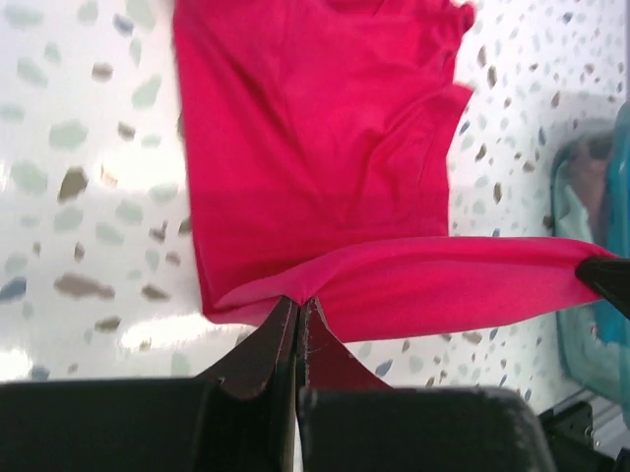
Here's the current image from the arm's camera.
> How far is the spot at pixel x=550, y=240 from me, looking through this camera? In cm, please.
It's roughly 24.7 cm from the lens.
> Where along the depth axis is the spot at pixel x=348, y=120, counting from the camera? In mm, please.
Looks like 299 mm.
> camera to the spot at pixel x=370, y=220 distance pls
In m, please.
The depth is 0.311 m.
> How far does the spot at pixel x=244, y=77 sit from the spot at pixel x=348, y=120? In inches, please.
They're about 3.4 in apart.
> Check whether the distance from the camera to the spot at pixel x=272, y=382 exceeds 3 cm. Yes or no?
yes
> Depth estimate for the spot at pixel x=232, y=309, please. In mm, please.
242 mm from the camera.
